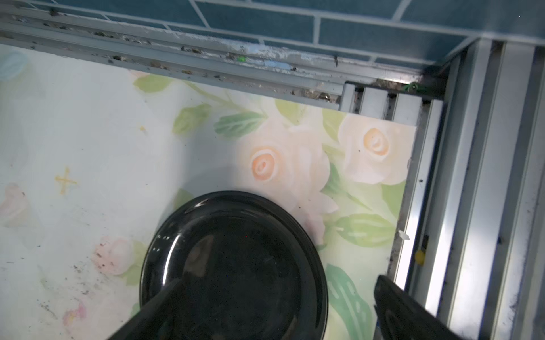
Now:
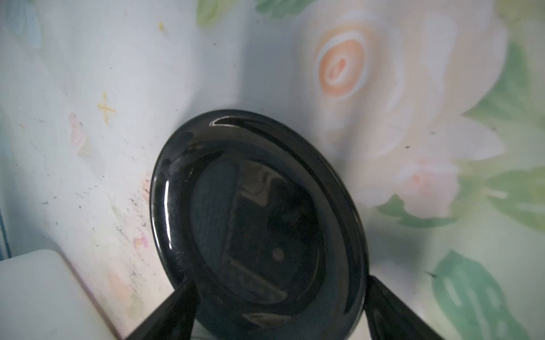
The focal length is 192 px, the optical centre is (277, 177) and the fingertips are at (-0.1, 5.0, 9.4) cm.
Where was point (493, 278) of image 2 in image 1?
[348, 276]
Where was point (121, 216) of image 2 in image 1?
[53, 288]
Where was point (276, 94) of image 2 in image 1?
[226, 178]
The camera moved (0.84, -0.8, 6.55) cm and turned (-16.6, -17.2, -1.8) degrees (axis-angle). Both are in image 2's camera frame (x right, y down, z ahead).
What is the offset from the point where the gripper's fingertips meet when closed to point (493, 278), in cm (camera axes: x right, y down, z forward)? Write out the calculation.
In image 1: (348, 276)
Lens distortion: small
Corrected for the turn = (348, 276) rotated by (16.6, 17.2, 1.8) degrees = (409, 226)
Parallax in x = 409 - 493 = -84 px
Pixels from centre = 409 - 277 = 132 px
Depth = (focal length * move right - pixels from centre * move ahead) / parallax = (192 * 0.84 - 132 * 6.55) / (-84) = (161.28 - 864.6) / (-84) = -703.32 / (-84) = 8.4 cm
Right of the camera ≈ 9.5 cm
Down from the camera ≈ 4.1 cm
Offset = (right, down, depth) - fingertips = (9.5, 4.1, 8.4) - (-0.1, 5.0, 9.4) = (9.6, -0.9, -1.0) cm
Would closing now pinch that exact spot? no
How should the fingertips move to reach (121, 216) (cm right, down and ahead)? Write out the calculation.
In image 1: (53, 288)
Lens distortion: small
Corrected for the turn = (53, 288) rotated by (16.6, 17.2, 1.8) degrees = (167, 203)
Parallax in x = 167 - 121 = 46 px
Pixels from centre = 167 - 277 = -110 px
Depth = (focal length * move right - pixels from centre * move ahead) / parallax = (192 * 0.84 - (-110) * 6.55) / 46 = (161.28 - (-720.5)) / 46 = 881.78 / 46 = 19.2 cm
Right of the camera ≈ -15.7 cm
Down from the camera ≈ 3.6 cm
Offset = (right, down, depth) - fingertips = (-15.7, 3.6, 19.2) - (-0.1, 5.0, 9.4) = (-15.6, -1.4, 9.8) cm
Would closing now pinch that exact spot? no
